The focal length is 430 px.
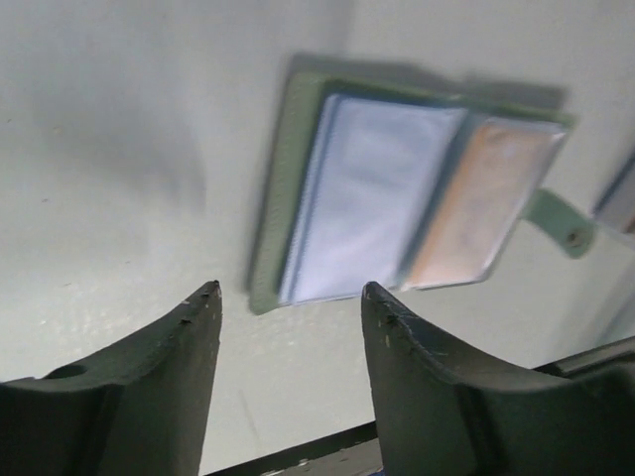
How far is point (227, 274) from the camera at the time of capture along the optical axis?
17.9 cm

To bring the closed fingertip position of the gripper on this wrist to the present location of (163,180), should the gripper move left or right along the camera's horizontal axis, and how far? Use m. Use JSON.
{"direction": "left", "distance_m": 0.044}

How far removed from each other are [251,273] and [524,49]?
154mm

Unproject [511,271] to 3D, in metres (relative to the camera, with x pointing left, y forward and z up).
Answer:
(-0.129, 0.291, -0.022)

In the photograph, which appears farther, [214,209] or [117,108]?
[214,209]

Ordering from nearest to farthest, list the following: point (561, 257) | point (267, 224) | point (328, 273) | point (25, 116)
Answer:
point (25, 116), point (267, 224), point (328, 273), point (561, 257)

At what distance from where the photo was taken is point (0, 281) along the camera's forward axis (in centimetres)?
13.5

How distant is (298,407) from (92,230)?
171mm

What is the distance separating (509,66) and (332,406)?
21.8 centimetres

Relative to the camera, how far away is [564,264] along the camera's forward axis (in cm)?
32.2

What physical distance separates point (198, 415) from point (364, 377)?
0.609 feet

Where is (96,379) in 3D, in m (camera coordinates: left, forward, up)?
(0.036, 0.067, -0.023)

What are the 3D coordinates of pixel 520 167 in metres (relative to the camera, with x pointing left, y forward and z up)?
(-0.099, 0.214, 0.035)

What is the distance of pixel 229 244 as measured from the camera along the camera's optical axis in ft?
0.561

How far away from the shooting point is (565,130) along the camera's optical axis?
22.1 cm

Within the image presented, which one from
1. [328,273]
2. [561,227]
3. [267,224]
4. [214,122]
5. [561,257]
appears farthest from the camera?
[561,257]

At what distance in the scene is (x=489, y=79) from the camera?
189 millimetres

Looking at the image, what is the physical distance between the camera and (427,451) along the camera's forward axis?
7.6 cm

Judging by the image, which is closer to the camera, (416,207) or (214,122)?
(214,122)

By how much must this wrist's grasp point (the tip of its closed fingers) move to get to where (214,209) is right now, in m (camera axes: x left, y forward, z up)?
(0.030, 0.010, 0.030)

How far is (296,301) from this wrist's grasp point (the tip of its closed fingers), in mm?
47

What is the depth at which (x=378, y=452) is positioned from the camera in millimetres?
345

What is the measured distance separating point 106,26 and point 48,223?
0.064 metres

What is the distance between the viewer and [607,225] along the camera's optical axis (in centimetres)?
30.8

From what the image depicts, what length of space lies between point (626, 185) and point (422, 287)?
6.61 inches

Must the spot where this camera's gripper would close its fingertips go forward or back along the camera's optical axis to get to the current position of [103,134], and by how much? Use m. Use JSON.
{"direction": "back", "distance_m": 0.022}

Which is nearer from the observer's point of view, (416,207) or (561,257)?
(416,207)
